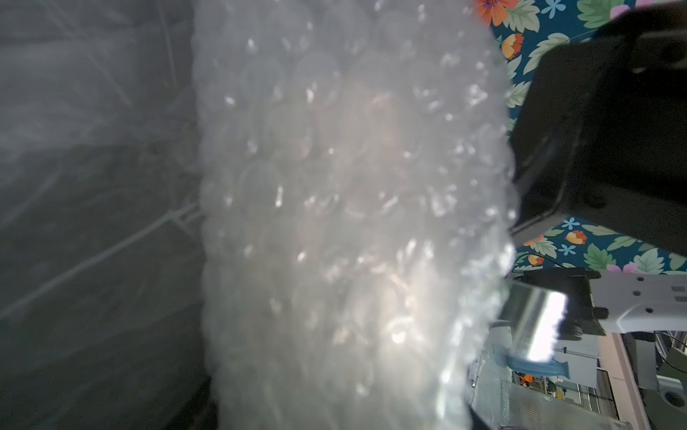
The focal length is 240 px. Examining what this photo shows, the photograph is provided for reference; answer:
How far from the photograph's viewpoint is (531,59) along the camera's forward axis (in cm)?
46.0

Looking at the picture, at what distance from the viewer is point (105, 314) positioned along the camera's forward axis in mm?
63

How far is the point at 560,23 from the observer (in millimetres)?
424

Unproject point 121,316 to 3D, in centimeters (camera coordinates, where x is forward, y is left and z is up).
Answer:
(6.5, 5.8, -2.6)

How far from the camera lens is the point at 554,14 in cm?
42.4

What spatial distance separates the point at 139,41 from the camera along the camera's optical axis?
0.07 m

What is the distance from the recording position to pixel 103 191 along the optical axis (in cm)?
6.3

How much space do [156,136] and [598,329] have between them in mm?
465

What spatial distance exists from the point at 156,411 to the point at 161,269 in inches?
1.54

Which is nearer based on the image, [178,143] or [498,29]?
[178,143]

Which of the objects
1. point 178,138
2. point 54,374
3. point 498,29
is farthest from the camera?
point 498,29

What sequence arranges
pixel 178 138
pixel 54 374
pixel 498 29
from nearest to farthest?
pixel 54 374, pixel 178 138, pixel 498 29

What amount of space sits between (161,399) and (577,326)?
1.454ft

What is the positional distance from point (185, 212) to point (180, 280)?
20mm

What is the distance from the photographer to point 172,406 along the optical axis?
0.243 feet

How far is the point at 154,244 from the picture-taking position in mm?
71

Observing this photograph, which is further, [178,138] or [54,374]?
[178,138]

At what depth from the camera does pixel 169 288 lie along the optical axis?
0.07 meters

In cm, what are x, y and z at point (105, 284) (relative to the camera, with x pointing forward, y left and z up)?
(6.3, 6.0, -1.7)

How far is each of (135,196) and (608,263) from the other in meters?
0.83

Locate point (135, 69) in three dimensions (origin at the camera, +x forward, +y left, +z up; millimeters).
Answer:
(69, 57, 39)

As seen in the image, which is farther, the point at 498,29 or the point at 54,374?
the point at 498,29

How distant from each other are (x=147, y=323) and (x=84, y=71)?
0.07m
